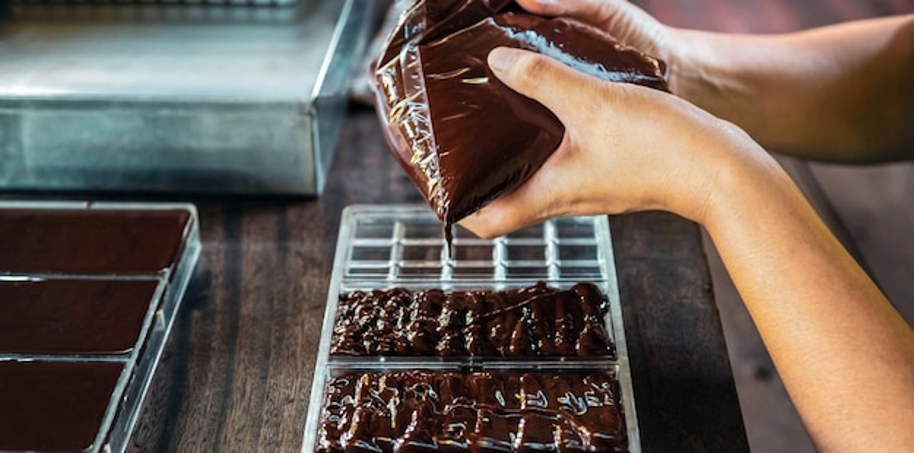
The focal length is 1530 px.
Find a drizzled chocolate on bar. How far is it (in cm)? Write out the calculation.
Pixel: (473, 323)
Edge pixels: (336, 323), (602, 323)
Size in the image = 602 − 336 = 266 px
True size ≈ 15.0 cm
Depth = focal length × true size / size in the image = 1530 × 15.0 / 266 = 86.3 cm
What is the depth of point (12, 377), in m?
0.823
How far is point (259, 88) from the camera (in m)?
0.981
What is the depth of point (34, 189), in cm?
100.5
